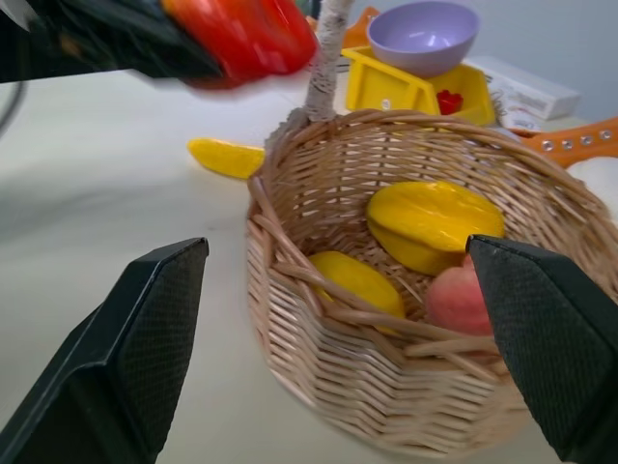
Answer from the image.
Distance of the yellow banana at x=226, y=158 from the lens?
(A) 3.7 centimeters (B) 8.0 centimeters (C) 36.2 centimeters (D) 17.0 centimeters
C
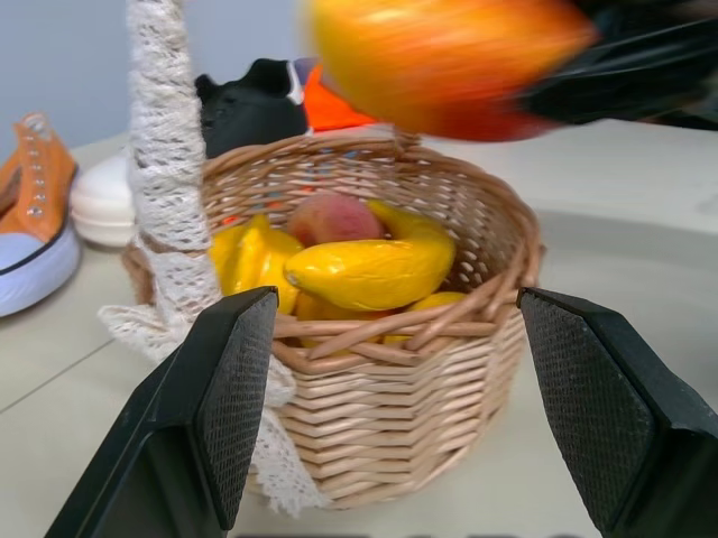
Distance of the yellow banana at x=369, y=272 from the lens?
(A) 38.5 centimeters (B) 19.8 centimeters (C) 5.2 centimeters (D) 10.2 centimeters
B
